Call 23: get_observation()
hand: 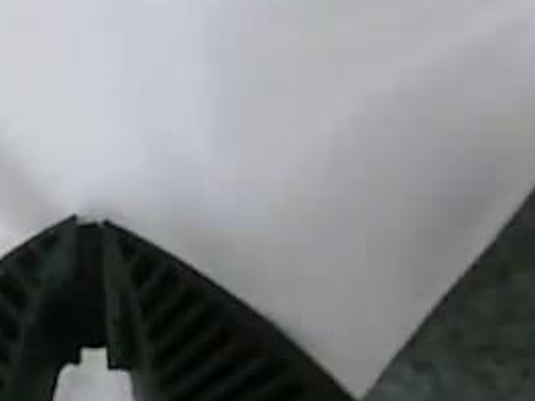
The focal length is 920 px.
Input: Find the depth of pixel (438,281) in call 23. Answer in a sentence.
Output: Measured from the camera, pixel (438,281) in call 23 is 14.2 cm away.
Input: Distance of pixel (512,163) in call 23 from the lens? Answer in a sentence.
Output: The distance from the camera to pixel (512,163) in call 23 is 13.4 cm.
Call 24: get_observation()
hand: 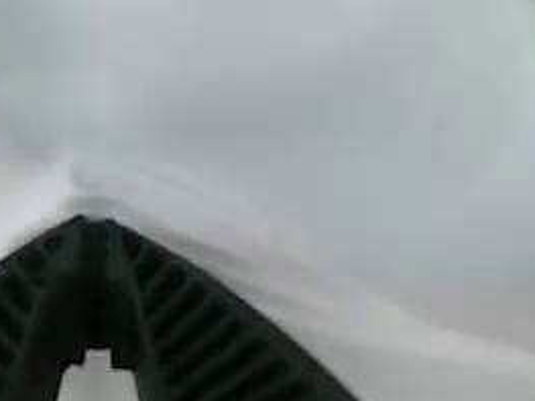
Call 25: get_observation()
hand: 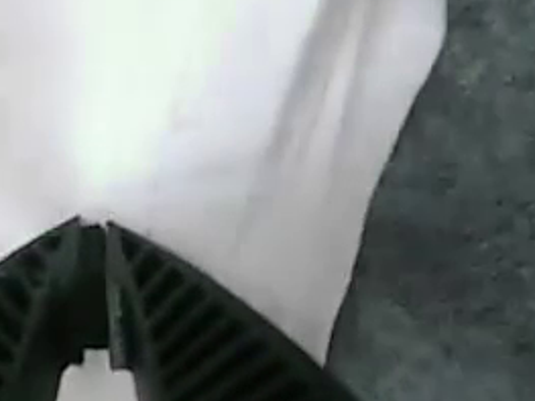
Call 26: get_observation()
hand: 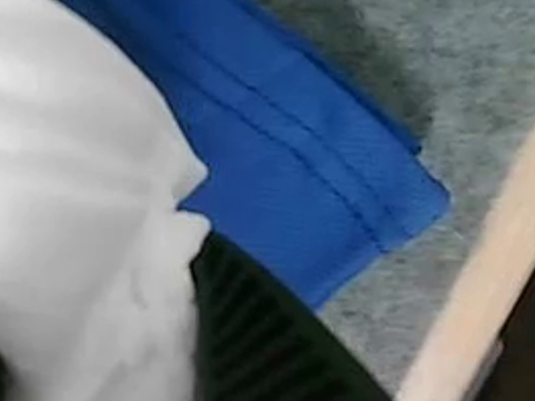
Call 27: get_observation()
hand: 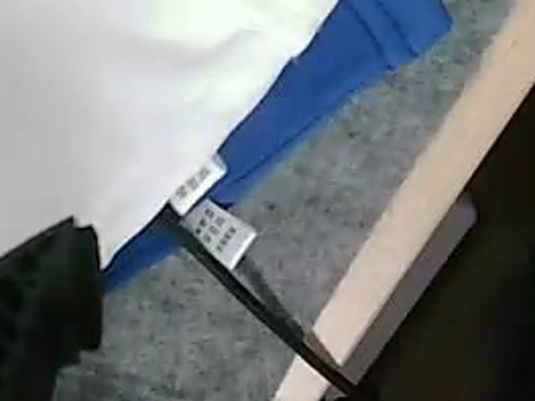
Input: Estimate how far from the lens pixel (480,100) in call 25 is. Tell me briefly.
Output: The depth of pixel (480,100) in call 25 is 14.4 cm.
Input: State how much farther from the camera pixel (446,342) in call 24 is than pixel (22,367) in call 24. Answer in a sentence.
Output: Along the optical axis, pixel (446,342) in call 24 is offset behind pixel (22,367) in call 24 by 4.0 cm.
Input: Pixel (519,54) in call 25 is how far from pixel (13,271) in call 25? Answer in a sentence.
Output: From pixel (13,271) in call 25 to pixel (519,54) in call 25 it is 7.9 cm.
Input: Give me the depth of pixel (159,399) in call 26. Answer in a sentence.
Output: Pixel (159,399) in call 26 has a depth from the camera of 13.0 cm.
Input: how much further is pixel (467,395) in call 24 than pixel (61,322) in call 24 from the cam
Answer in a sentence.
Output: With pixel (61,322) in call 24 set to zero depth, pixel (467,395) in call 24 sits at 2.7 cm.
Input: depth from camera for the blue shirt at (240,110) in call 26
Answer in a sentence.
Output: The estimated depth of the blue shirt at (240,110) in call 26 from the camera is 18.6 cm.
